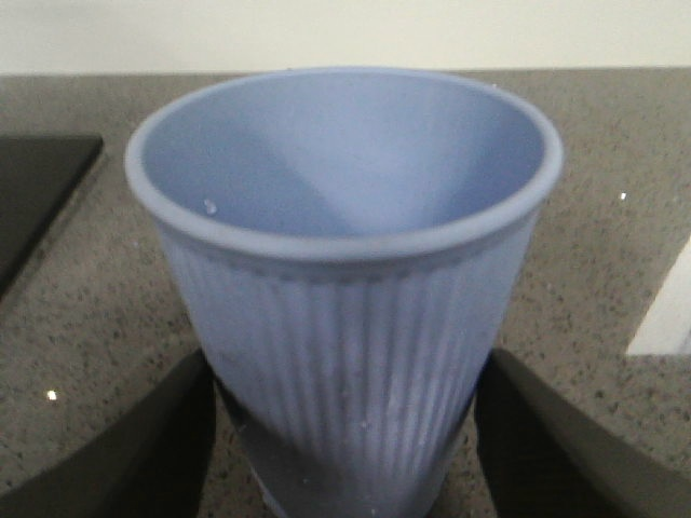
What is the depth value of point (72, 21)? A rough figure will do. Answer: About 38 cm.
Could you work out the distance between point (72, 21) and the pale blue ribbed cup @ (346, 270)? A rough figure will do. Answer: About 40 cm.
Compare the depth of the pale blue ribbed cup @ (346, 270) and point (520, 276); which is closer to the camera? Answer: The pale blue ribbed cup @ (346, 270).
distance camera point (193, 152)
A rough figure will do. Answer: About 10 cm.
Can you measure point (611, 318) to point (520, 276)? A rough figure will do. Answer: About 4 cm.
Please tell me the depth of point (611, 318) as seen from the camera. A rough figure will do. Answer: About 22 cm.
